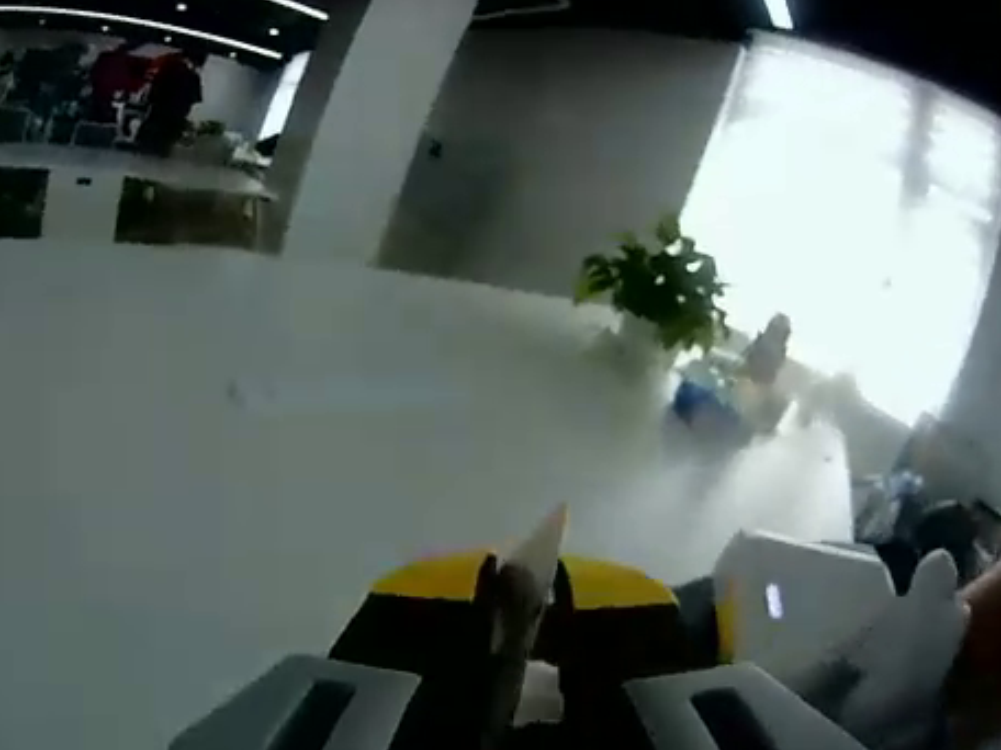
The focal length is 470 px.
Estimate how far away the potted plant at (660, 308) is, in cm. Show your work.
Physical size ≈ 28.7 cm
Endpoints: (622, 242), (684, 348)
Size in the image = sqrt((684 - 622)^2 + (348 - 242)^2) = 123 px
Depth = focal length * physical size / size in the image = 470 * 28.7 / 123 = 109.7 cm
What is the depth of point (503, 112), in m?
2.862
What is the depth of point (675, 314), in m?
0.997
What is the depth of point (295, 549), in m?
0.266
